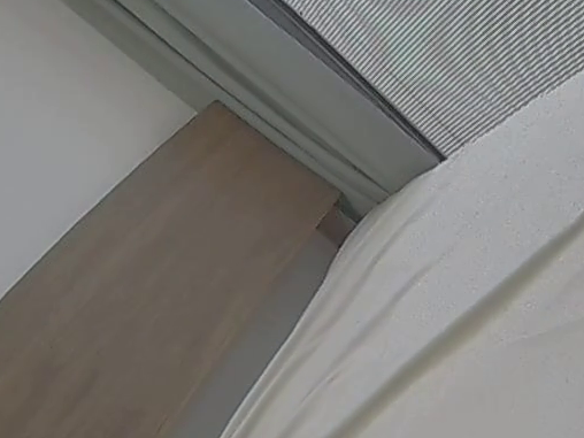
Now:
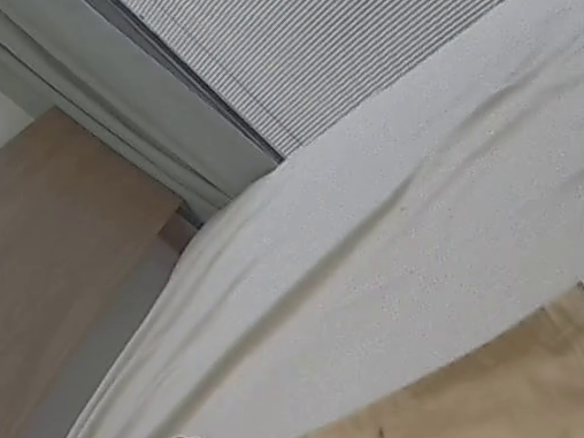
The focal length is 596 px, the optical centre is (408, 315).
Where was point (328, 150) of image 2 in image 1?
[494, 155]
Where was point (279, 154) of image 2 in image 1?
[439, 151]
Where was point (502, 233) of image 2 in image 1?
out of view
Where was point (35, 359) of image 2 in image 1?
[198, 347]
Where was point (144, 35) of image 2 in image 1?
[305, 32]
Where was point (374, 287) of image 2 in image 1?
[564, 322]
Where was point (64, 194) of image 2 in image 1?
[228, 188]
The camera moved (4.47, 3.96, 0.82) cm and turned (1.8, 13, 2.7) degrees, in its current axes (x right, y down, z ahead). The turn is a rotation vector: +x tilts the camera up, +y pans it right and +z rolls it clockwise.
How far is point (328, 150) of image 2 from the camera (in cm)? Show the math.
Match in image 1: (494, 155)
Lens distortion: small
Corrected for the turn = (494, 155) rotated by (-1.8, -13, -2.7) degrees = (351, 175)
Disparity in y = 175 - 150 = 25 px
Pixels from centre = 175 - 315 = -140 px
Depth = (focal length · move down - pixels from centre · move ahead) / disparity = (596 · 3.96 - (-140) · 0.82) / 25 = (2360.16 - (-114.8)) / 25 = 2474.96 / 25 = 99.0 cm
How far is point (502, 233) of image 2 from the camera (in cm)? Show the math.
Match in image 1: out of view, so can't triangulate
Depth ≈ 39.5 cm
